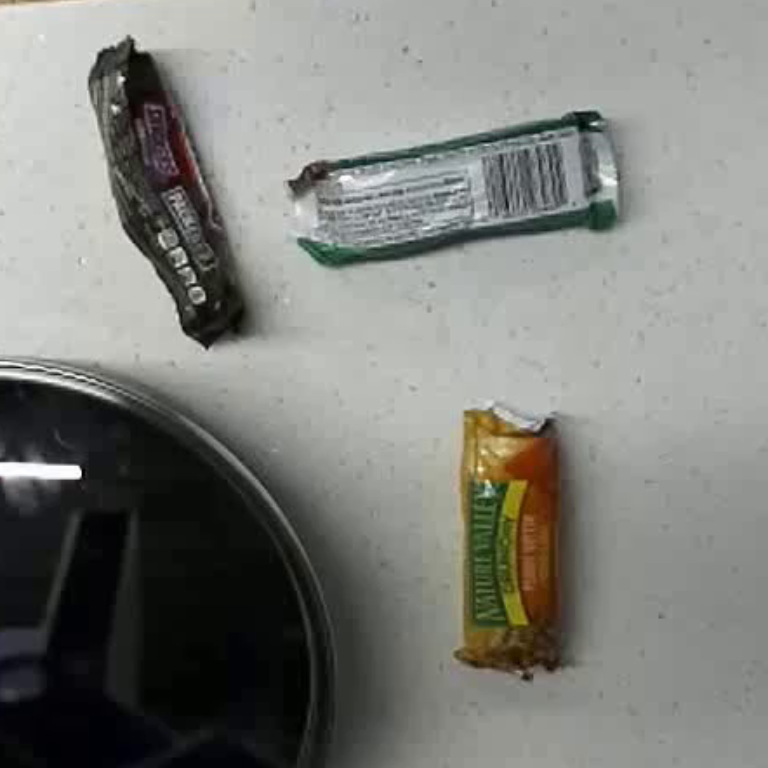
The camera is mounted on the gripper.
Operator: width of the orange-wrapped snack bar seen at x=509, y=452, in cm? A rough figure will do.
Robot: About 4 centimeters.
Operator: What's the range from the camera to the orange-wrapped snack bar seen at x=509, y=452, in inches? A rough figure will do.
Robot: About 21 inches.
